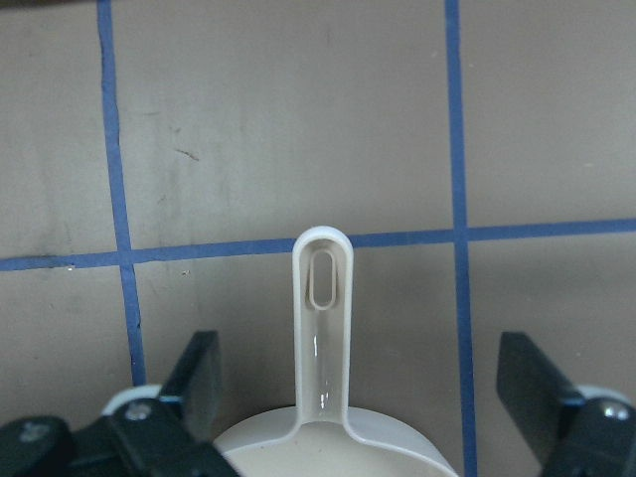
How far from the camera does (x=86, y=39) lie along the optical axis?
1.028 feet

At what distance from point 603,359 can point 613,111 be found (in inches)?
6.67

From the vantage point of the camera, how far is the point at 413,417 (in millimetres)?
320

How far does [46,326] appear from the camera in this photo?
0.322 m

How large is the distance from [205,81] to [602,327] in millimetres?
320

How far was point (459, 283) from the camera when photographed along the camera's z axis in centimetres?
31.6

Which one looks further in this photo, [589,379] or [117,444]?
[589,379]

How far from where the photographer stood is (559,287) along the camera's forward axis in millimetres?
315

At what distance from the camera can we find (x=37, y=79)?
0.315m

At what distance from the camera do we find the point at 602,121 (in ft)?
1.018

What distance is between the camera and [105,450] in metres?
0.098

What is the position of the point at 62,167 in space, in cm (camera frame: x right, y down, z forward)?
(-18.0, -4.8, 31.7)

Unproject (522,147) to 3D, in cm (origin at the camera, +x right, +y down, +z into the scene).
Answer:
(13.5, -6.1, 31.2)

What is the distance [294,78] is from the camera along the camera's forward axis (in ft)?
1.024

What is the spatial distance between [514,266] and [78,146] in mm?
311

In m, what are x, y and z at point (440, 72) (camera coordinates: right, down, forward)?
(0.080, -0.112, 0.310)

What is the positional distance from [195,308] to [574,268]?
0.263 m

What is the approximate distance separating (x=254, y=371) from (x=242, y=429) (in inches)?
1.58

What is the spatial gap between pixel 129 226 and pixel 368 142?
174 mm

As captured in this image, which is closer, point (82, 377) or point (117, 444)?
point (117, 444)
